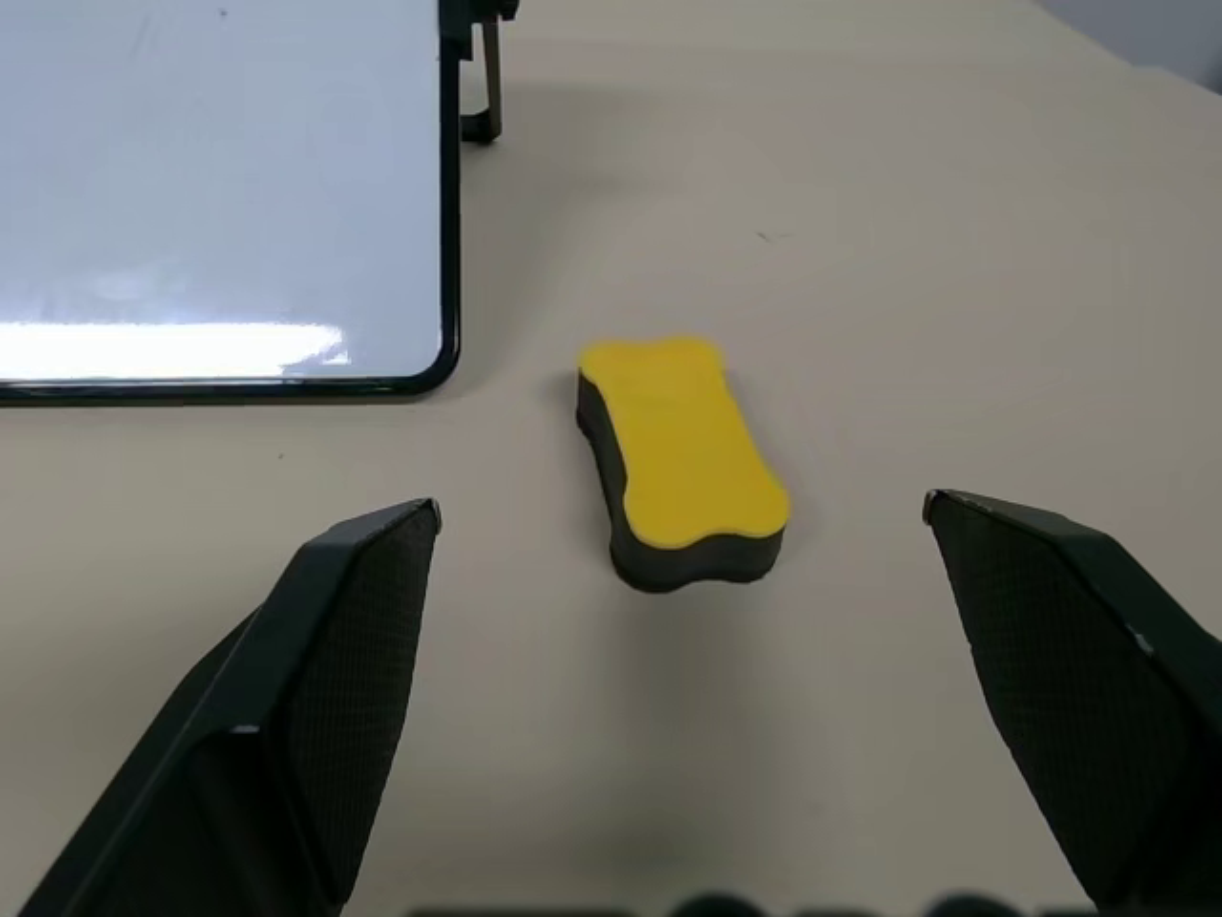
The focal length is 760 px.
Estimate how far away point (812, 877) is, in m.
0.127
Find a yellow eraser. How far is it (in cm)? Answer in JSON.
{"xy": [697, 507], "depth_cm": 16.3}
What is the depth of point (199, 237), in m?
0.195
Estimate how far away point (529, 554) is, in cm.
17.5
